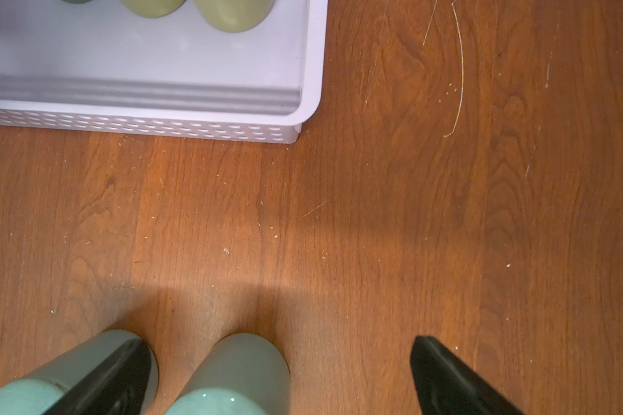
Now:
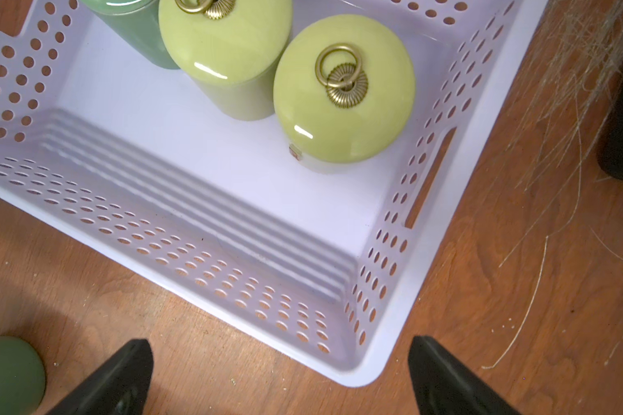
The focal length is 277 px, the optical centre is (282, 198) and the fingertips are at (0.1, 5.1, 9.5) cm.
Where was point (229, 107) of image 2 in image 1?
[141, 5]
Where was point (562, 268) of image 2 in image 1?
[476, 23]
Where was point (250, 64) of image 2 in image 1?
out of view
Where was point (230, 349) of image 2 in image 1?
[212, 220]
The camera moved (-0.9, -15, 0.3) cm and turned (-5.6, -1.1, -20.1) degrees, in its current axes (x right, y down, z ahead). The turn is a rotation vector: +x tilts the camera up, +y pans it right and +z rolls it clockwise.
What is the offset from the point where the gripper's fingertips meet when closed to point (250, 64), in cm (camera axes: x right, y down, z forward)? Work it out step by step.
In image 1: out of view, so can't triangulate
Depth ≈ 15.8 cm
Right of the camera ≈ -1.8 cm
Down from the camera ≈ -7.1 cm
Offset = (right, down, depth) - fingertips = (-1.8, -7.1, 15.8) - (0.1, 5.1, 9.5) = (-1.9, -12.2, 6.3) cm
Between the fingers? no
